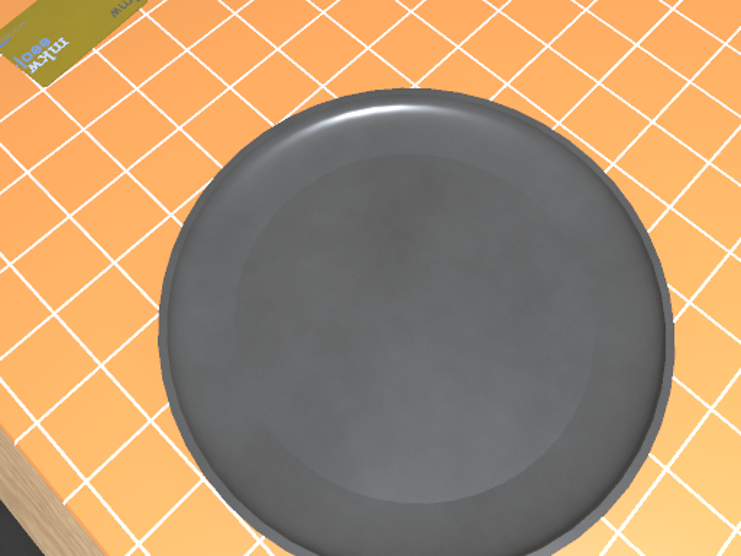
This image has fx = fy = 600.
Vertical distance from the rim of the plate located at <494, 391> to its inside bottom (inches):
0.6
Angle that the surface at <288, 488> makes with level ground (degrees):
16
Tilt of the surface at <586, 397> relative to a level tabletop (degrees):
11
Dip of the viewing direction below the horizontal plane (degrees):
71
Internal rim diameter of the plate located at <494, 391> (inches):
9.6
